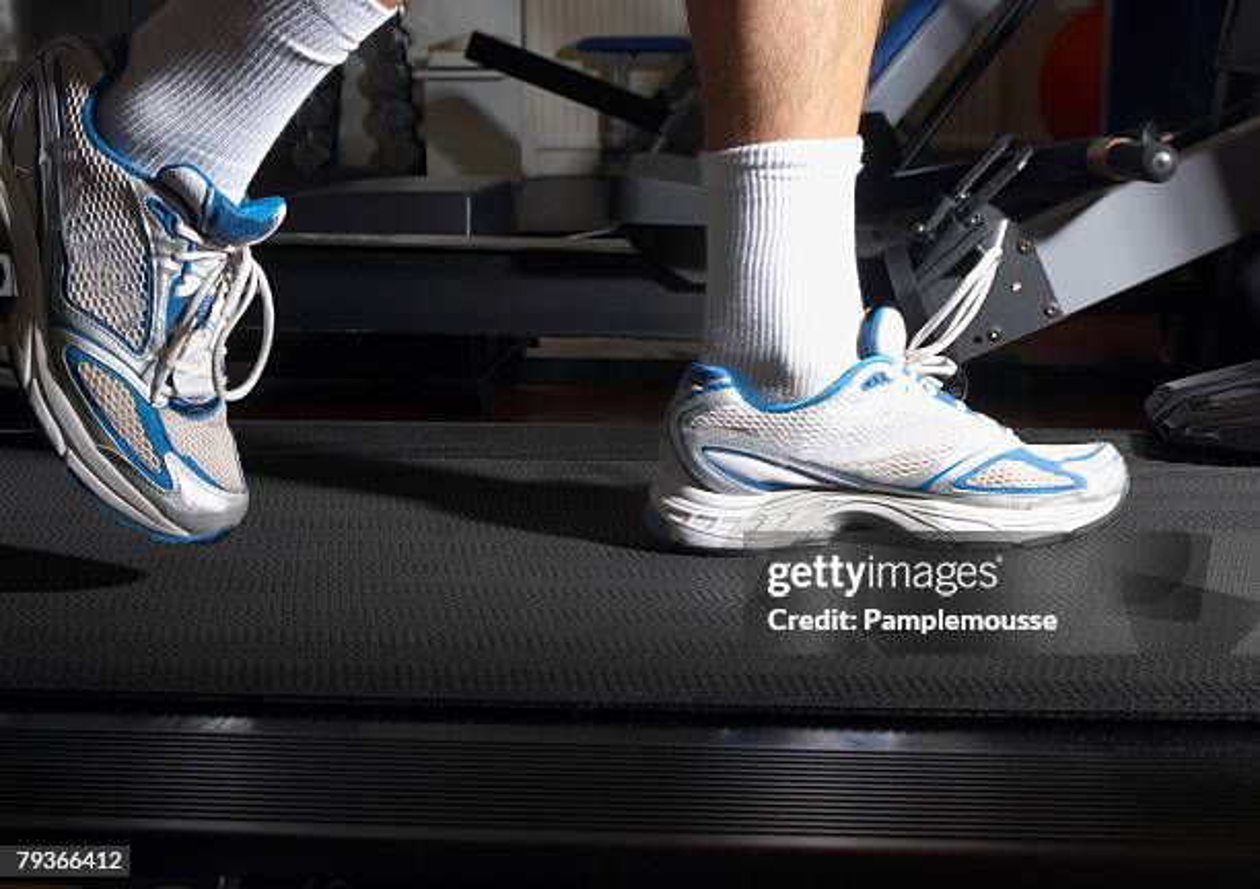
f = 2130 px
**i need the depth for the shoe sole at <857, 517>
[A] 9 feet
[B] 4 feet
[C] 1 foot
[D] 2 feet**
B

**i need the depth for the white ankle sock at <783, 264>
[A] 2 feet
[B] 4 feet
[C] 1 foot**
B

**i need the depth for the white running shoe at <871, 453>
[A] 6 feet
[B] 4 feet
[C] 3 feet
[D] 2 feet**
B

